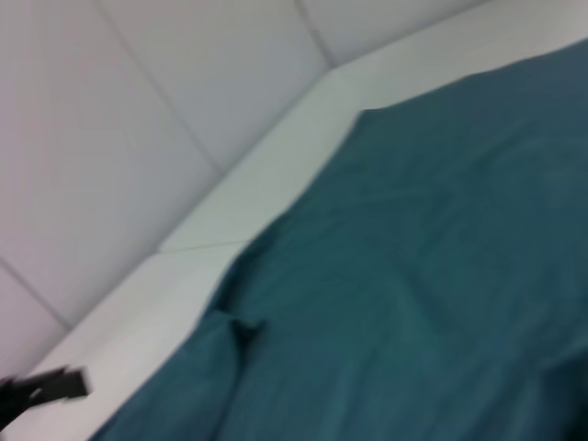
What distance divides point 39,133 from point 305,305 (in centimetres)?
58.5

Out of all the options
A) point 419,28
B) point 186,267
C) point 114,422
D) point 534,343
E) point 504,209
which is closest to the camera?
point 534,343

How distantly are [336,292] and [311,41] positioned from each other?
84.9 cm

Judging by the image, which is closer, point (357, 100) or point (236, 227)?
point (236, 227)

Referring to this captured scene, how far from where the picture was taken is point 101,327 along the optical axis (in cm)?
79.5

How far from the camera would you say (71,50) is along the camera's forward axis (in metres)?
0.91

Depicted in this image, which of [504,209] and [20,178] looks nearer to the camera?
[504,209]

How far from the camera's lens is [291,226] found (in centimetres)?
67.8

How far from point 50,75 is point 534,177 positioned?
0.75 metres

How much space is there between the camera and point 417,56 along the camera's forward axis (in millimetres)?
953

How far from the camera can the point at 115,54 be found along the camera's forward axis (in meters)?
0.95

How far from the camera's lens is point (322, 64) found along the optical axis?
1239 millimetres

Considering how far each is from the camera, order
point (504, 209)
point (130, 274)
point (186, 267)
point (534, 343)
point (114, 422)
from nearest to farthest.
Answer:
1. point (534, 343)
2. point (504, 209)
3. point (114, 422)
4. point (186, 267)
5. point (130, 274)

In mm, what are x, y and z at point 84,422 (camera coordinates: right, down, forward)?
(-226, 210, 593)

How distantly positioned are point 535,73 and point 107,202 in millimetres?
677

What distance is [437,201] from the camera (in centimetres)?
52.9

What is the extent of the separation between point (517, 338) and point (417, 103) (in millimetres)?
486

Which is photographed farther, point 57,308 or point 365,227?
point 57,308

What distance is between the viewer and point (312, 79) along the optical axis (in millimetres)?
1225

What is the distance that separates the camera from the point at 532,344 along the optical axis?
1.086ft

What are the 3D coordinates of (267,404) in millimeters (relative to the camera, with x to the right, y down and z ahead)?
(-24, 141, 435)

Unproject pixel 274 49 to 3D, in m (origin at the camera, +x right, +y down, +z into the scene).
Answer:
(-0.052, -0.362, 1.162)

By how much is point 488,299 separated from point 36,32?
0.81 meters
